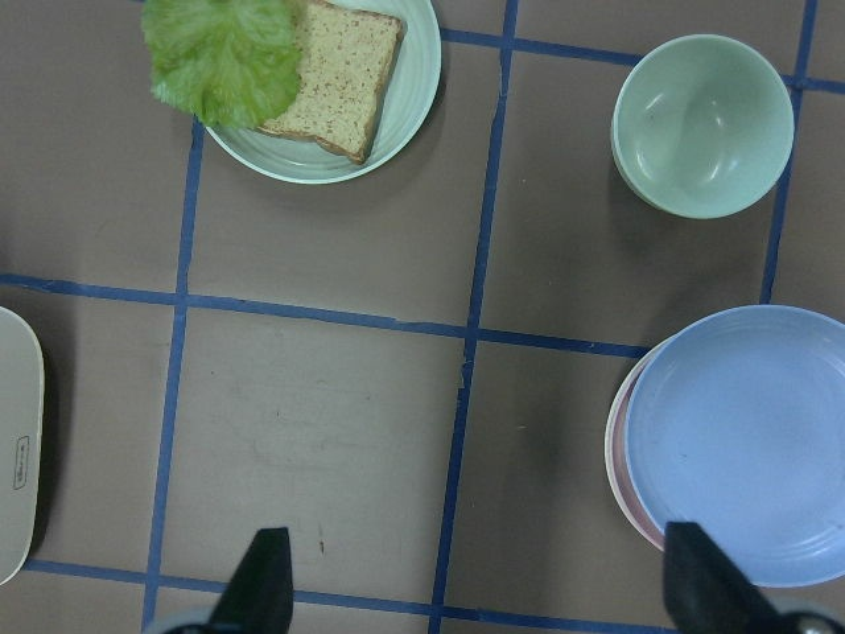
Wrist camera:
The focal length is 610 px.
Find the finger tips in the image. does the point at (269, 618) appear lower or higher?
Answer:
lower
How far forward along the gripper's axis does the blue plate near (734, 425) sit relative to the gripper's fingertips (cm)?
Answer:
~34.9 cm
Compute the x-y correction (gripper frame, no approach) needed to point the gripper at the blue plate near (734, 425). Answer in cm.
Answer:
24.4 cm right, then 7.2 cm down
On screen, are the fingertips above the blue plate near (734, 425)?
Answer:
no
